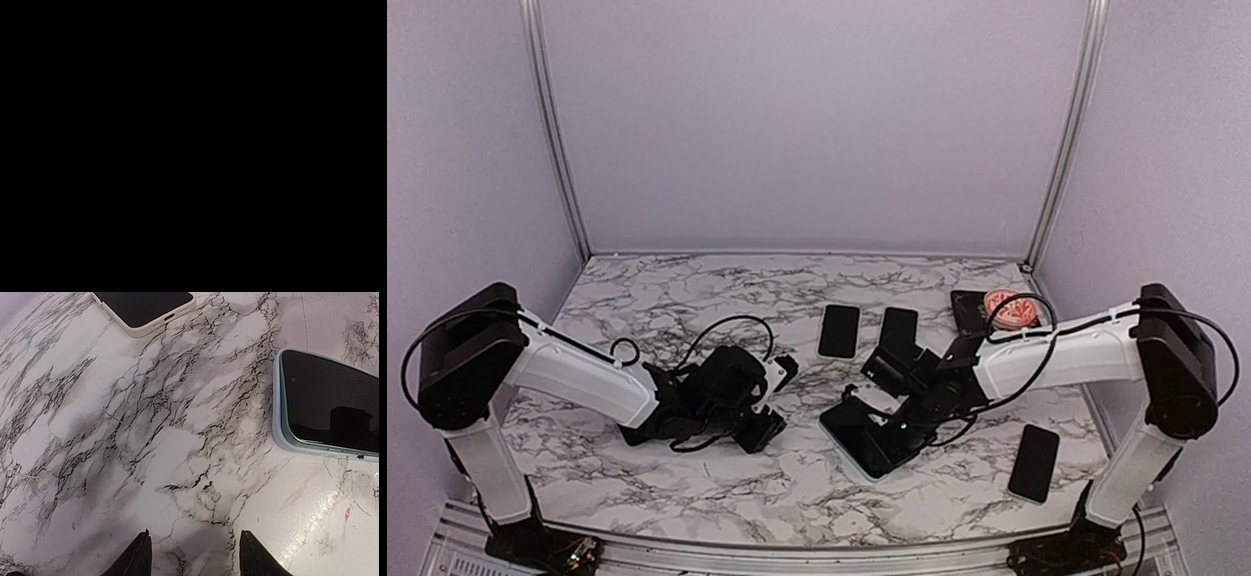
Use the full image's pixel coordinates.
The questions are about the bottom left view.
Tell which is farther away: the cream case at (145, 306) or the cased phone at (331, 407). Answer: the cream case
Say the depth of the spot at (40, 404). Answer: 15.1 cm
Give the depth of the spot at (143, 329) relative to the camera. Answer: 15.3 cm
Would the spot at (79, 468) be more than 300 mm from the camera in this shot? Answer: no
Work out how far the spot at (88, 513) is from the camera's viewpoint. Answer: 11.7 cm
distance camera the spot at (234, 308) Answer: 16.5 cm
